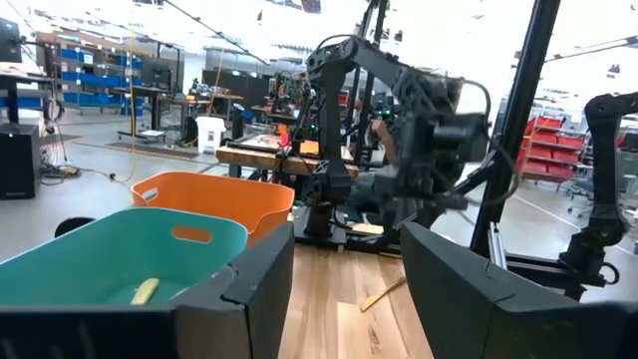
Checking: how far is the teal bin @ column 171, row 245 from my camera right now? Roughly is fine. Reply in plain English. I'd say 0.48 m.
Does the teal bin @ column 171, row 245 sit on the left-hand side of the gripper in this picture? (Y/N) Y
